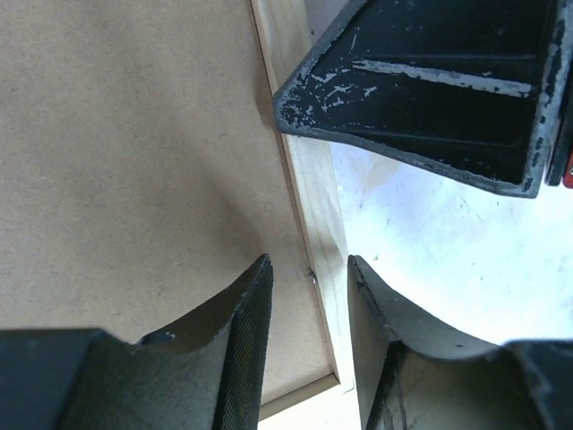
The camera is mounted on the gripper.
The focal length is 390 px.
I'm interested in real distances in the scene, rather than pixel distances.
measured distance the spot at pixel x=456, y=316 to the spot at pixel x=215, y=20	18.9 centimeters.
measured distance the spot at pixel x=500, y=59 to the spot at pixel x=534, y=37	0.8 centimeters.
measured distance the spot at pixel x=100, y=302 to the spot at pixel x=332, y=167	10.0 centimeters.
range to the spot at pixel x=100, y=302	14.4 centimeters.
